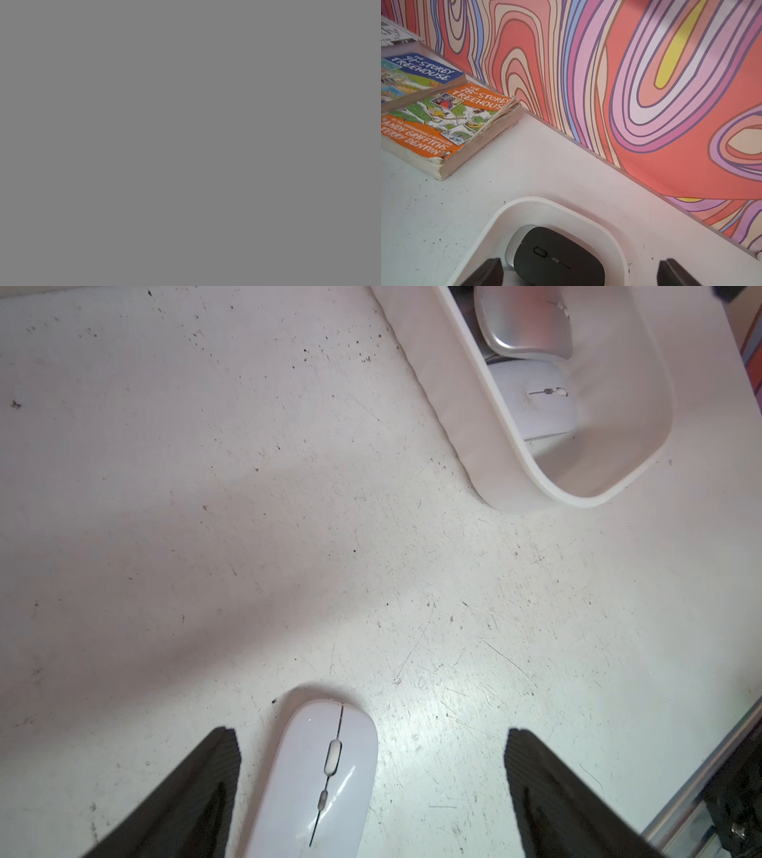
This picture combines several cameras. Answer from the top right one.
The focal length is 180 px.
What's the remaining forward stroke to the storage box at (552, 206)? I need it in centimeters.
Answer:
Approx. 12.6 centimeters.
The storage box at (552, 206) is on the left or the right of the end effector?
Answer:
Left for the storage box at (552, 206).
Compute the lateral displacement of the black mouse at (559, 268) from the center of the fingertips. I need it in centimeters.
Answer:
Just about 2.9 centimeters to the left.
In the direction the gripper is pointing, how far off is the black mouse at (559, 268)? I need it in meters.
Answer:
Approximately 0.072 meters.
